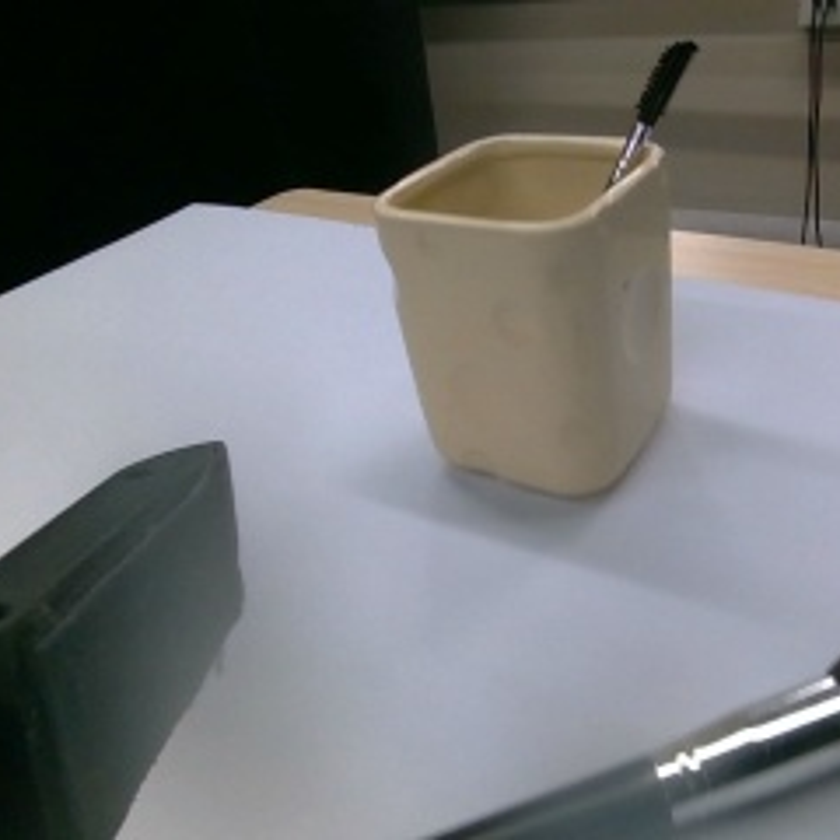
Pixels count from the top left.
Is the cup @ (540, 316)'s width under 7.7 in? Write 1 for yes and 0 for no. 1
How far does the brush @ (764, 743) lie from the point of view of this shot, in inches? 7.1 in
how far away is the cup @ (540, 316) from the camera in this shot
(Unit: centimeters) 22.9 cm
